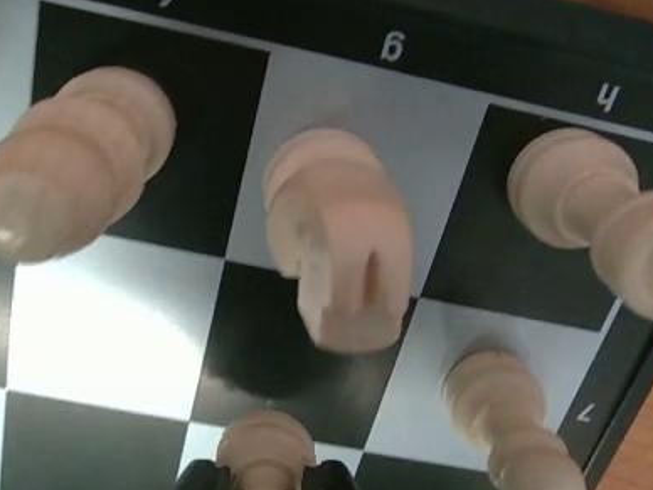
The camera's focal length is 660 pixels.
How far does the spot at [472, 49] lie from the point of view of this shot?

Looking through the camera, the spot at [472, 49] is about 0.093 m away.

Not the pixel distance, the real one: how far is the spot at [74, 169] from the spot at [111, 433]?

As the crow flies, the spot at [74, 169] to the spot at [111, 433] is 0.070 m.

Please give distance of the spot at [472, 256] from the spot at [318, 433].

The direct distance between the spot at [472, 256] and the spot at [318, 433] works out to 0.041 m.

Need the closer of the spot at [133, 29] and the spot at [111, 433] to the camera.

Of the two, the spot at [133, 29] and the spot at [111, 433], the one nearest the camera is the spot at [133, 29].

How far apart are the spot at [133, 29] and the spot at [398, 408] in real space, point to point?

The spot at [398, 408] lies at a distance from the spot at [133, 29] of about 0.075 m.

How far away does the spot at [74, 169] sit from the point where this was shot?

The z-distance from the camera to the spot at [74, 169] is 0.057 m.

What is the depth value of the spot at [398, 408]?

Measured from the camera, the spot at [398, 408] is 0.116 m away.

